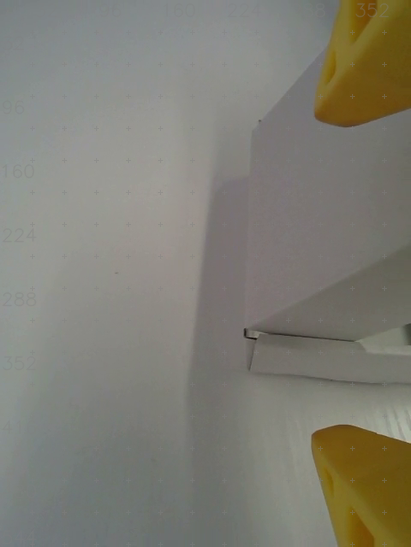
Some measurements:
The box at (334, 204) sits 133mm from the camera.
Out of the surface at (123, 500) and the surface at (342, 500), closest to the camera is the surface at (342, 500).
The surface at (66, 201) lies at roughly 252mm from the camera.
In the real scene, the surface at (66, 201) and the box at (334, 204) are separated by 199mm, point to point.
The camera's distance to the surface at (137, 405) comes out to 166mm.
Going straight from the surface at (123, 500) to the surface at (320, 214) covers 148mm.
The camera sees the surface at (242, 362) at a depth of 175mm.
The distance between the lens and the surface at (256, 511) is 139mm.
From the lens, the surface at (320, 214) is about 140mm away.
